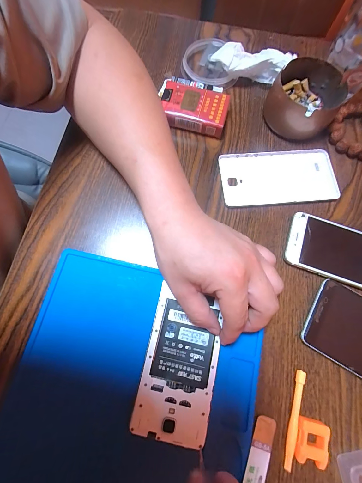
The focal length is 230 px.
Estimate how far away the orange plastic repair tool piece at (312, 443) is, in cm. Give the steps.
Edges: (317, 420), (317, 468)
True span ≈ 4.4 cm
Apparent span = 468 - 420 = 48 px
Depth = focal length × true span / apparent span = 230 × 4.4 / 48 = 21.1 cm
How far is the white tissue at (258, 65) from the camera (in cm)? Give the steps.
Edges: (211, 55), (282, 69)
True span ≈ 10.1 cm
Apparent span = √((282 - 211)² + (69 - 55)²) = 72 px
Depth = focal length × true span / apparent span = 230 × 10.1 / 72 = 32.3 cm
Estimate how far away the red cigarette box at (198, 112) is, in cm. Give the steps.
Edges: (158, 95), (227, 112)
True span ≈ 9.4 cm
Apparent span = √((227 - 158)² + (112 - 95)²) = 71 px
Depth = focal length × true span / apparent span = 230 × 9.4 / 71 = 30.5 cm
